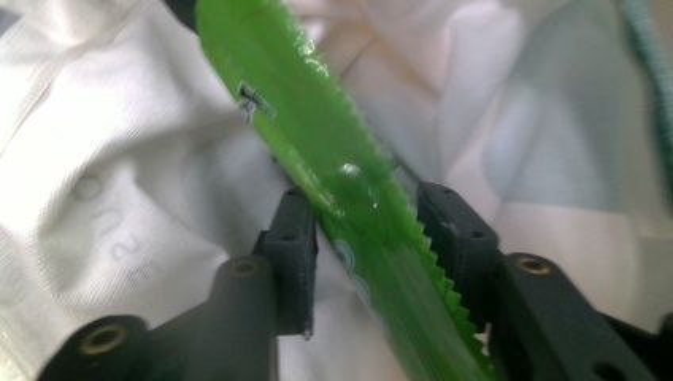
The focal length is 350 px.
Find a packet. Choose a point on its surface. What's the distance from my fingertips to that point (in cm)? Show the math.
Where the fingertips would meet: pixel (363, 210), depth ≈ 11.2 cm
Packet: pixel (318, 135), depth ≈ 8.5 cm
Forward = object depth - fingertip depth = 8.5 - 11.2 = -2.7 cm
Right of the fingertips ≈ -1.3 cm
Down from the fingertips ≈ -2.0 cm
Straight-line distance = √(forward² + right² + down²) = √((-2.7)² + (-1.3)² + (-2.0)²) = 3.6 cm
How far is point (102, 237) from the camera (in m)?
0.105
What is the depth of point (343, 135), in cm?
8.3
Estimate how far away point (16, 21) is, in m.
0.128
